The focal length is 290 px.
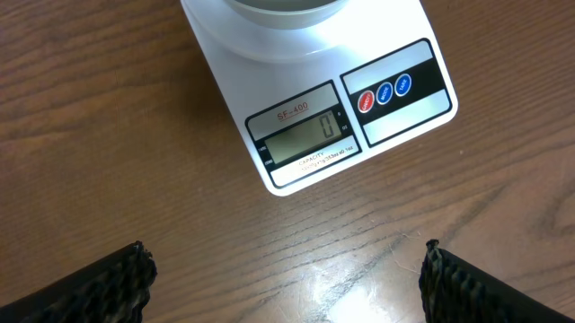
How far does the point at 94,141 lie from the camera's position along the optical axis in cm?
22.3

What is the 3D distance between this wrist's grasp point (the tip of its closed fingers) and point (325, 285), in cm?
14.7

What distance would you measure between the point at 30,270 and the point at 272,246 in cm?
18.8

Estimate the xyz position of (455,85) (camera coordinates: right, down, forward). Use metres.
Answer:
(0.128, -0.059, 0.224)

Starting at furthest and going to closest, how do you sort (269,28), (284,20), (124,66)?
(124,66), (269,28), (284,20)

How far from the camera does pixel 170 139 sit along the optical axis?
0.223 m

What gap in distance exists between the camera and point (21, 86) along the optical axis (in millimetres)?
222

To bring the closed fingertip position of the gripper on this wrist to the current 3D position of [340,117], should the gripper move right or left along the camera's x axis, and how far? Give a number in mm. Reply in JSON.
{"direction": "right", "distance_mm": 37}

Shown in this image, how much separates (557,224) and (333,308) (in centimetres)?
18.6

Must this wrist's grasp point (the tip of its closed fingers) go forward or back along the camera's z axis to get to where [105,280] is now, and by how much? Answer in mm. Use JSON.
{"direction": "back", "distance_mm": 19}

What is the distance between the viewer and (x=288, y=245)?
22.4 centimetres

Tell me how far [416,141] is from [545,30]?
133 mm

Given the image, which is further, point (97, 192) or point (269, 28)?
point (97, 192)

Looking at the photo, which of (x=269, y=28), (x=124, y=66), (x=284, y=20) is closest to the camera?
(x=284, y=20)

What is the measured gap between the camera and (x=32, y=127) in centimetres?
22.2

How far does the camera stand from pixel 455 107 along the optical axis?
0.210 meters

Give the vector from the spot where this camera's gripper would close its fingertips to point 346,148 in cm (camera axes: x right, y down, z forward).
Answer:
(4.1, -4.3, 11.4)

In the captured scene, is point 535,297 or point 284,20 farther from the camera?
point 535,297

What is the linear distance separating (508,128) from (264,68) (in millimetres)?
193

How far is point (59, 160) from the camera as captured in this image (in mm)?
223

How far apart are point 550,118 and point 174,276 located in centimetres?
31.6

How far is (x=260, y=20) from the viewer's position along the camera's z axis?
0.159 meters

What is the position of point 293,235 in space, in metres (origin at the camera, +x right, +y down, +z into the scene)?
(0.003, 0.057, 0.224)

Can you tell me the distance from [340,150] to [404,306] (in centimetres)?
13.3

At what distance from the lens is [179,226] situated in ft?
0.734

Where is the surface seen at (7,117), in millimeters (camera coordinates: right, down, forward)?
(-217, -34, 222)

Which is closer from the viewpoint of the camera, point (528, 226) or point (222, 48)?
point (222, 48)
